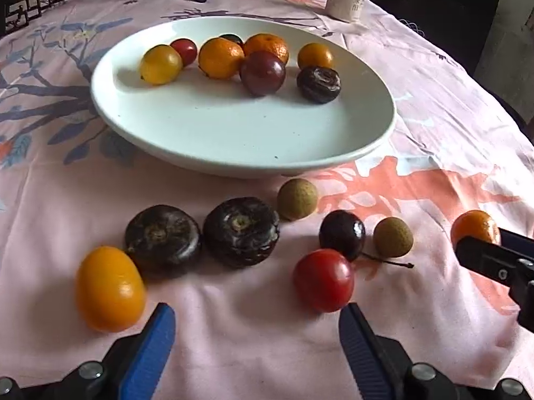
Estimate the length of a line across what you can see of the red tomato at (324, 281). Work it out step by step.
Physical span ≈ 3.0 cm
Opposite edges: (298, 294), (352, 268)
Apparent span = √((352 − 298)² + (294 − 268)²) = 60 px
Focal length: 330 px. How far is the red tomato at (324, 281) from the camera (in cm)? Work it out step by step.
Depth = focal length × physical span ÷ apparent span = 330 × 3.0 ÷ 60 = 16.5 cm
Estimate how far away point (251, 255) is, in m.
0.164
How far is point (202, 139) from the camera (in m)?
0.224
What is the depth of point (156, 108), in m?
0.240
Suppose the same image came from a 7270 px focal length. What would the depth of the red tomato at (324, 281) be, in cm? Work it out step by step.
Depth = focal length × physical span ÷ apparent span = 7270 × 3.0 ÷ 60 = 363.5 cm
